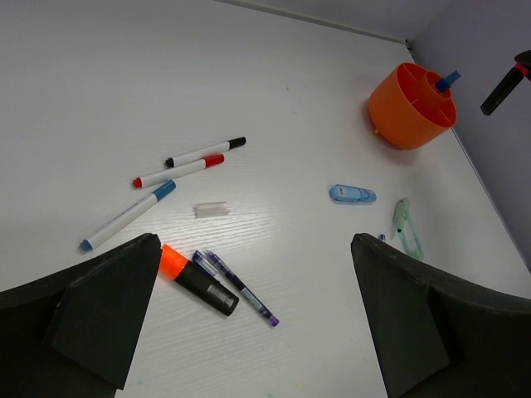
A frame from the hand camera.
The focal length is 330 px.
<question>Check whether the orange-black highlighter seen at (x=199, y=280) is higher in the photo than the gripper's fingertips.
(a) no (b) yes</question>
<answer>(a)</answer>
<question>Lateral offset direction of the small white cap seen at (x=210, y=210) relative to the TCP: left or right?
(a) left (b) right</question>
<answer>(a)</answer>
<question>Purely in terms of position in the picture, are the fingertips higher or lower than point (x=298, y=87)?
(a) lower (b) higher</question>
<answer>(a)</answer>
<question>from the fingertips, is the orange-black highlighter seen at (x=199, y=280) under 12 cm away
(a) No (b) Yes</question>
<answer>(a)</answer>
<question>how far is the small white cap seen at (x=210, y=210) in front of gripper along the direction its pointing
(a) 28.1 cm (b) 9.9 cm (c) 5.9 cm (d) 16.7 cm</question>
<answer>(d)</answer>
